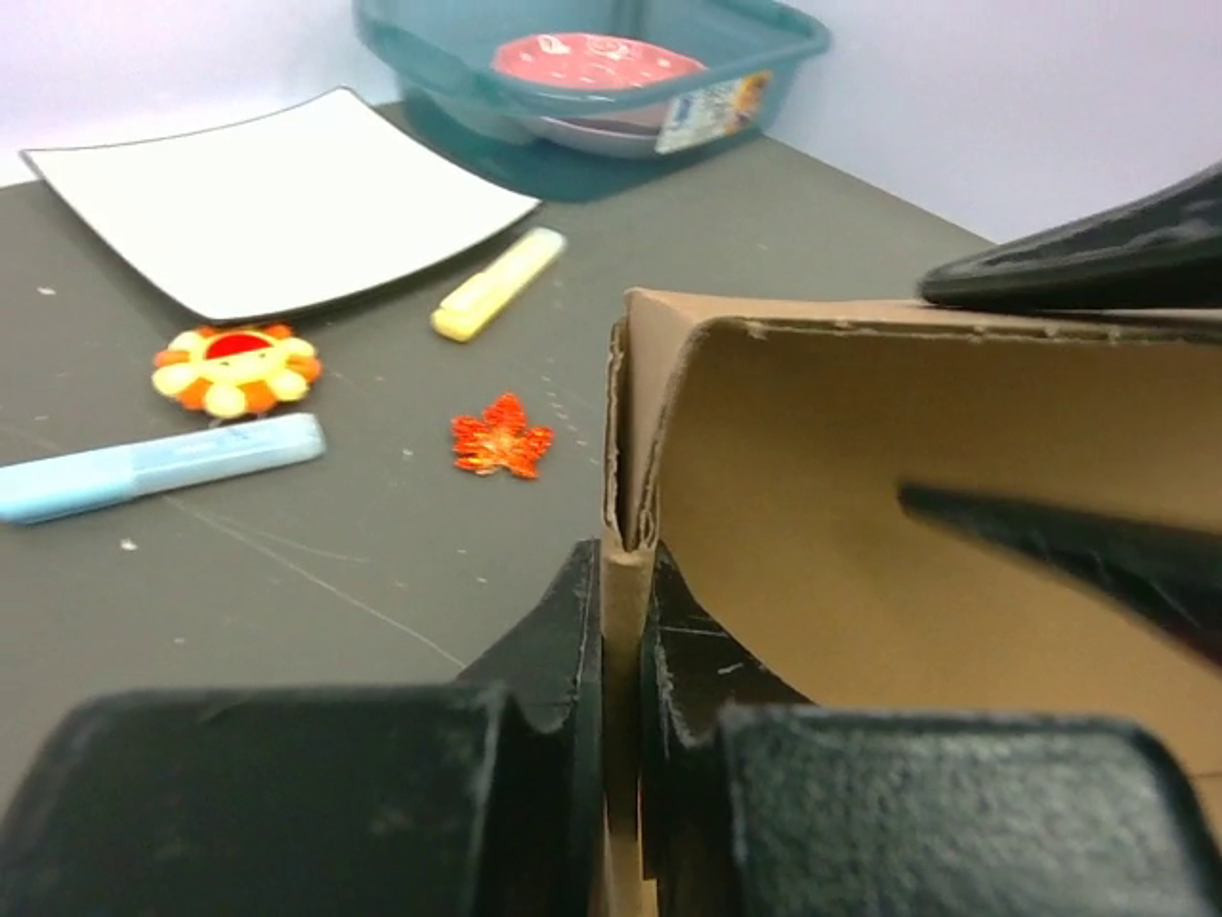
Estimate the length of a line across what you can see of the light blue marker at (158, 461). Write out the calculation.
Real size ~ 2.1 cm
Edges: (154, 440), (164, 489)
Size in the image = sqrt((164 - 154)**2 + (489 - 440)**2) = 50 px
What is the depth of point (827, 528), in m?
0.158
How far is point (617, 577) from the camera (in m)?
0.099
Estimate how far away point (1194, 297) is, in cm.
9.5
